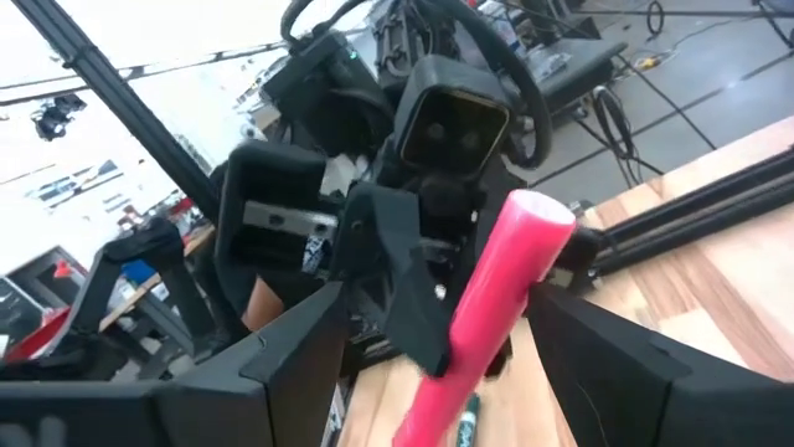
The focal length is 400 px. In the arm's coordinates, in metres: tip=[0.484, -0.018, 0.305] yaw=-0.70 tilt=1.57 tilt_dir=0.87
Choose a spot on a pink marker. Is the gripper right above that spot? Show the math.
Pink marker: at (536, 224)
Spot straight below the gripper: (473, 352)
Gap right in the picture ≈ 0.032 m
Gap up in the picture ≈ -0.002 m
Picture right, in the arm's axes = (cos(yaw), sin(yaw)) = (cos(-0.70), sin(-0.70)) = (0.765, -0.644)
Picture up, in the arm's axes = (-sin(yaw), cos(yaw)) = (0.644, 0.765)
Move = gap right × picture right + gap up × picture up = 0.032 × (0.765, -0.644) + (-0.002) × (0.644, 0.765) = (0.023, -0.022) m
Goal = tip + move = (0.484, -0.018) + (0.023, -0.022) = (0.507, -0.040) m
Distance to move = √(0.023² + (-0.022)²) = 0.032 m
Lined up (within 0.02 m)? 0.032 ≥ 0.02, so no
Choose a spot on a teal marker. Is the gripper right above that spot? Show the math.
Teal marker: at (467, 428)
Spot straight below the gripper: (473, 352)
Gap right in the picture ≈ -0.101 m
Gap up in the picture ≈ 0.246 m (measured parallel to the ground, though from here the point appears below the landing spot)
Picture right, in the arm's axes = (cos(yaw), sin(yaw)) = (cos(-0.70), sin(-0.70)) = (0.765, -0.644)
Picture up, in the arm's axes = (-sin(yaw), cos(yaw)) = (0.644, 0.765)
Move = gap right × picture right + gap up × picture up = -0.101 × (0.765, -0.644) + 0.246 × (0.644, 0.765) = (0.081, 0.253) m
Goal = tip + move = (0.484, -0.018) + (0.081, 0.253) = (0.565, 0.235) m
Distance to move = √(0.081² + 0.253²) = 0.266 m
Lined up (within 0.02 m)? 0.266 ≥ 0.02, so no
